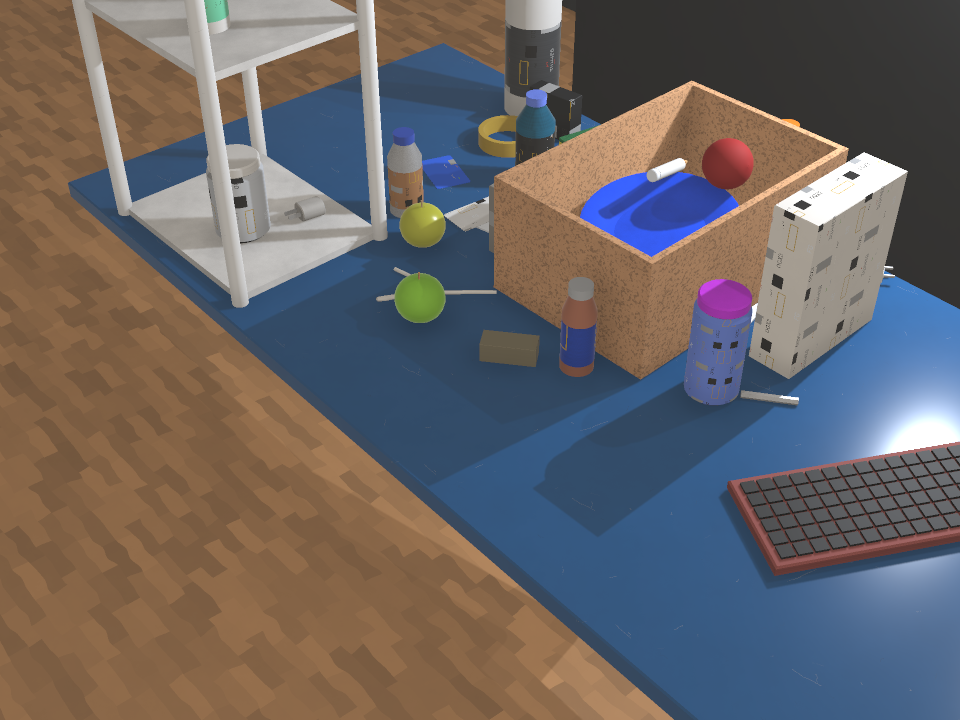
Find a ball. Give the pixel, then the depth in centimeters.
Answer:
[727,163], 161.1 centimeters

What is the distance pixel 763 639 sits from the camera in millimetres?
1217

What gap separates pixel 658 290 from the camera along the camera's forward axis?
1.447 m

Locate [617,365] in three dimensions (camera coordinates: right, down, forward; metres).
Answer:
(0.169, 0.007, 1.542)

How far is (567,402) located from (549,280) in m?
0.170

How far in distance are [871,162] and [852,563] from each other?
49.2 cm

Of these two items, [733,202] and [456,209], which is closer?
[733,202]

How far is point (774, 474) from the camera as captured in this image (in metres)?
1.374

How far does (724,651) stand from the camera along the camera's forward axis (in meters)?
1.206

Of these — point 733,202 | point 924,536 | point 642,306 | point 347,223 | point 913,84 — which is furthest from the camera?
point 913,84

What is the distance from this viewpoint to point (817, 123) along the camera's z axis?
6.950 ft

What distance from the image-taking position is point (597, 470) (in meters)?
1.400

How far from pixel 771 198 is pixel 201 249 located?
2.509 feet

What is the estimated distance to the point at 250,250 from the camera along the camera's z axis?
1721 millimetres

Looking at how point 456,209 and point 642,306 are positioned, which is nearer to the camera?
point 642,306

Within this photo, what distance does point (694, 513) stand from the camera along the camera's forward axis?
1.348 m

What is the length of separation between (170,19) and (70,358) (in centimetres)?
146.9

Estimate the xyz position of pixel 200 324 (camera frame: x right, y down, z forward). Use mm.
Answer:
(-659, -84, 2953)
